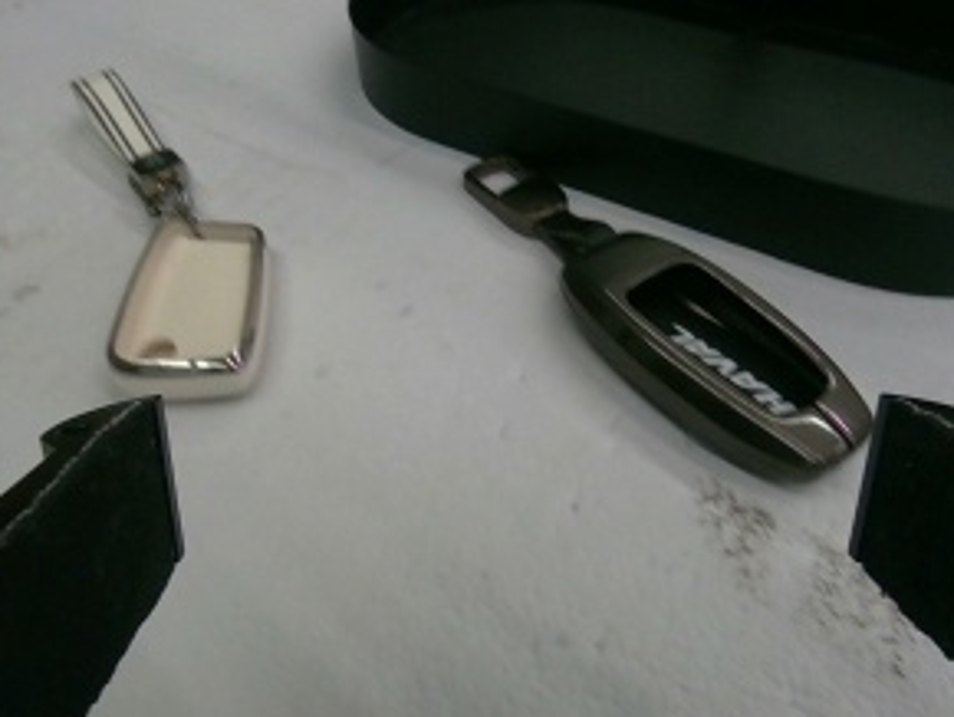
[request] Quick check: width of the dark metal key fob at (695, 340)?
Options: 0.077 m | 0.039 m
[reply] 0.039 m
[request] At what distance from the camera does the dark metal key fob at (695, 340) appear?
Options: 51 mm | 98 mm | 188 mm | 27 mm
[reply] 188 mm
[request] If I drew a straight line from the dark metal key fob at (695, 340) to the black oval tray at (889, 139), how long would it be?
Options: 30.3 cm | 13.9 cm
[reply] 13.9 cm
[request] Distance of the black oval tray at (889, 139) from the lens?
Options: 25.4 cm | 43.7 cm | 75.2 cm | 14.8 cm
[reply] 25.4 cm
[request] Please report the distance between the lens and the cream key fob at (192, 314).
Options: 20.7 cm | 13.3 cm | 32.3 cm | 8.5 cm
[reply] 20.7 cm
